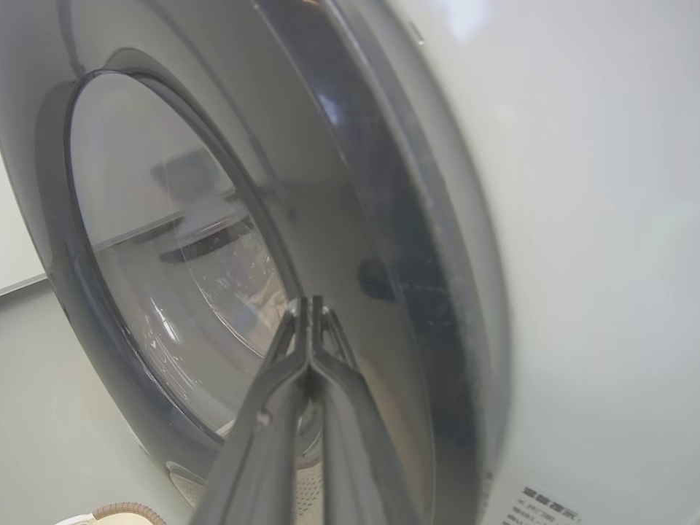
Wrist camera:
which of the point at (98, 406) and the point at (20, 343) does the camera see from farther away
the point at (20, 343)

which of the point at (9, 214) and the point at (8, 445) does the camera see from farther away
the point at (9, 214)

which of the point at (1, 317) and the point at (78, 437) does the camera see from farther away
the point at (1, 317)

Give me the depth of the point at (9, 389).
~27.1 in

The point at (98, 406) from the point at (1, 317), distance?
~19.1 in

